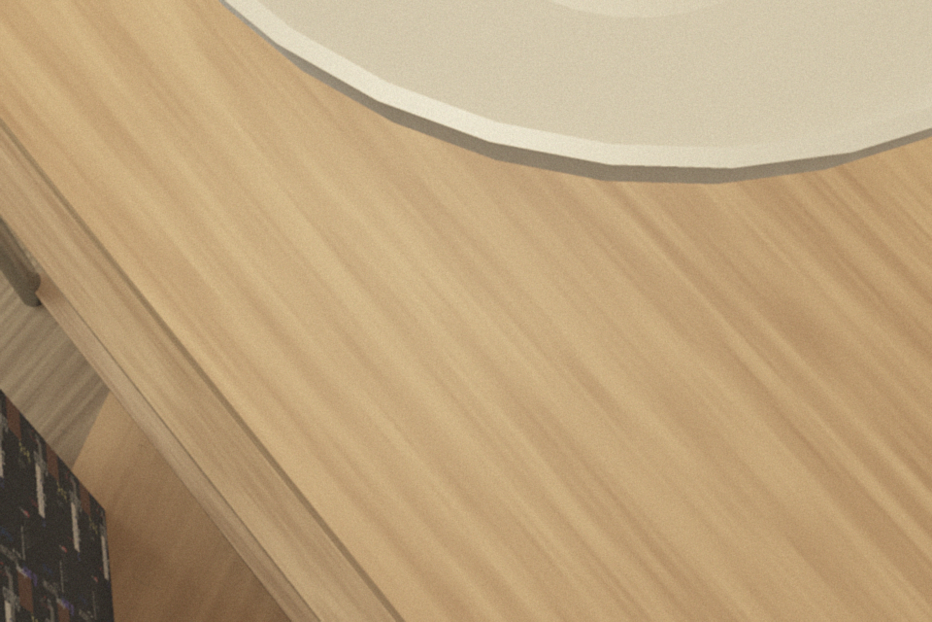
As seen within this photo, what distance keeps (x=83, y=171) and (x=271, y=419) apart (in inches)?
2.22

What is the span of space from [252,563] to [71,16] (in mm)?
510

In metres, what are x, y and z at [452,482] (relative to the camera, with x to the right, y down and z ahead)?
(-0.002, 0.028, 0.290)

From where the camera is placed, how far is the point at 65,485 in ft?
2.41

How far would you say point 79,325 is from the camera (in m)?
0.84

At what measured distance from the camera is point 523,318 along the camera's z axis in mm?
299

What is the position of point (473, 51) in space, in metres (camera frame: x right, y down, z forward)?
(0.001, -0.045, 0.303)

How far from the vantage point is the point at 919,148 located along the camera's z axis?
1.015ft

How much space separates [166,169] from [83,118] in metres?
0.02

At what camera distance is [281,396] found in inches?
11.59

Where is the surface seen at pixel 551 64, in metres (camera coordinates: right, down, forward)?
(0.015, -0.043, 0.307)

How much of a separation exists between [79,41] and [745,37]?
0.12 metres

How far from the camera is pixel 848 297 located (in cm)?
30.0

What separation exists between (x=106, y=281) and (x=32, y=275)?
271mm

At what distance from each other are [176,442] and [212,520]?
4.0cm

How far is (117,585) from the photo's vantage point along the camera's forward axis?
0.81m

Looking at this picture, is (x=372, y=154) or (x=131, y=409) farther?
(x=131, y=409)

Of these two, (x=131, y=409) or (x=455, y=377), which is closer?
(x=455, y=377)

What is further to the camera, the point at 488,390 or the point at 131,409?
the point at 131,409

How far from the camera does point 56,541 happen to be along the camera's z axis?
0.70 meters

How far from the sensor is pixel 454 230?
30.4 cm
